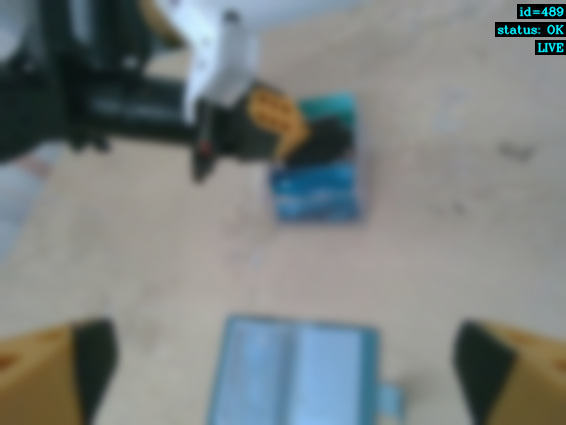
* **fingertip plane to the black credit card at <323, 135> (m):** 0.255
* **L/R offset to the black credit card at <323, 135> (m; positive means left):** -0.036
